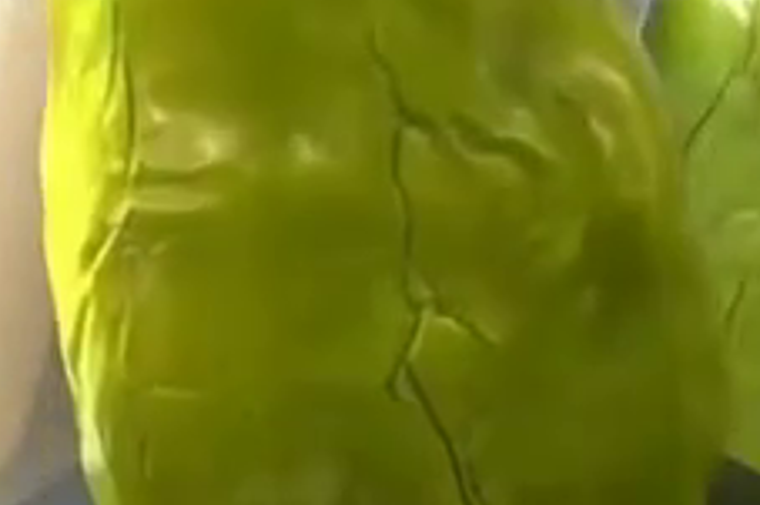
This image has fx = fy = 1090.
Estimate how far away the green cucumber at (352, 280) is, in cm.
7.3
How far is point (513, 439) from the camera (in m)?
0.070
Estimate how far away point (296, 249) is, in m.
0.067
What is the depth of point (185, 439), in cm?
7.0
